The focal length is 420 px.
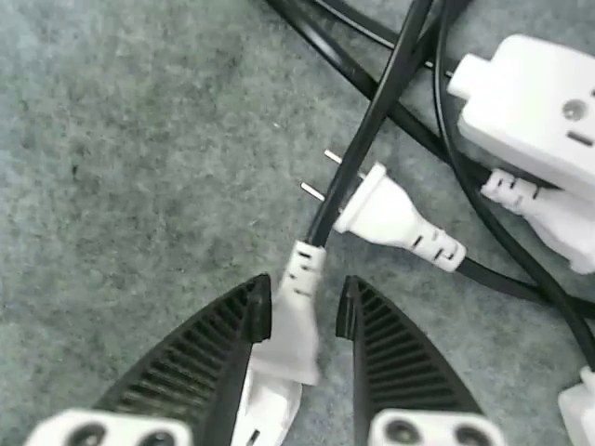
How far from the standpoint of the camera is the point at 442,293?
142mm

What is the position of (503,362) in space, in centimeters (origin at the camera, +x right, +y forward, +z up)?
(6.7, 14.3, -4.7)

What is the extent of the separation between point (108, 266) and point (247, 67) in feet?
0.28

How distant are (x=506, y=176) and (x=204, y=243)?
101mm

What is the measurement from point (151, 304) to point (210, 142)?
0.199 ft

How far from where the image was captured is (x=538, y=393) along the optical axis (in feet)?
0.47

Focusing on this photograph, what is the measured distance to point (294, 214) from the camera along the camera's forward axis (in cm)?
14.2

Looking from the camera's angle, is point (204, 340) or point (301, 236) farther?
point (301, 236)

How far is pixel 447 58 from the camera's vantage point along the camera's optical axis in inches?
5.20

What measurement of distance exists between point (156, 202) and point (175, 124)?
0.090 feet

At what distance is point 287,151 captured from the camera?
0.14 meters

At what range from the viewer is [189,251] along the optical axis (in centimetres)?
14.5

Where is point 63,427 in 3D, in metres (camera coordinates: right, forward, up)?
(-0.041, 0.071, -0.035)

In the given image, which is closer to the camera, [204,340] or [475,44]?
[204,340]

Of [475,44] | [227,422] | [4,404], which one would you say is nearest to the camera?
[227,422]

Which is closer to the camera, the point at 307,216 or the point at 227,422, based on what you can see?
the point at 227,422

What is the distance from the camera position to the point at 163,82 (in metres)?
0.14

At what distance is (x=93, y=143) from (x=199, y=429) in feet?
0.35

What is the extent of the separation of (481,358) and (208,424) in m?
0.10

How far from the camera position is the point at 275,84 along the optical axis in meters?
0.14

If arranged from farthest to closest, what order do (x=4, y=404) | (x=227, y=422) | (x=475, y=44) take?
(x=4, y=404), (x=475, y=44), (x=227, y=422)

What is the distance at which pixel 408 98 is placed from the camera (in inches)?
5.36

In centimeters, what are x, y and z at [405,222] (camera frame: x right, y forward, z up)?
(3.0, 12.7, 0.0)
